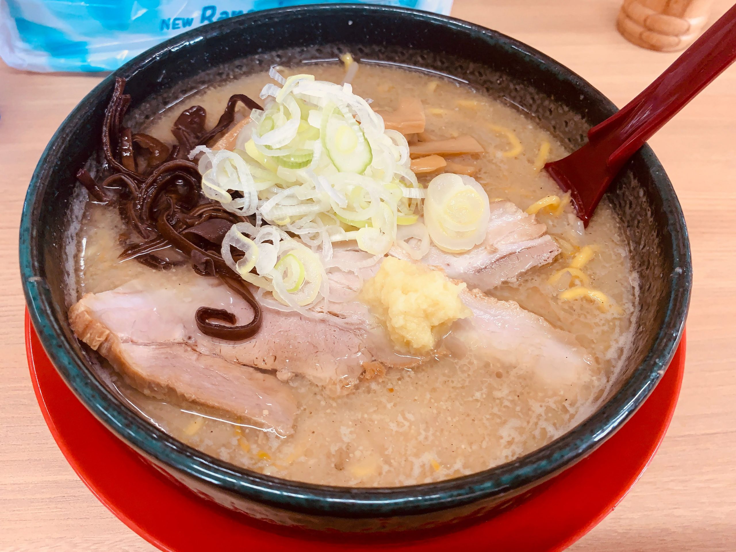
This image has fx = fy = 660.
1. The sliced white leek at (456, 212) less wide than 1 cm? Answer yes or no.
No.
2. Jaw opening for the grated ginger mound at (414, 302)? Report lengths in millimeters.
About 29 mm.
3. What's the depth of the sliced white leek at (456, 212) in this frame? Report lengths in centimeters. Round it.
About 20 cm.
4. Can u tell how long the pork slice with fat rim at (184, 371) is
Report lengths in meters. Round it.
About 0.07 m.
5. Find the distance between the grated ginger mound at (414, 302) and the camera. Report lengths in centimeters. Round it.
About 18 cm.
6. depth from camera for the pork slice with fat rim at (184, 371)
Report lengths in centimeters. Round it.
About 18 cm.
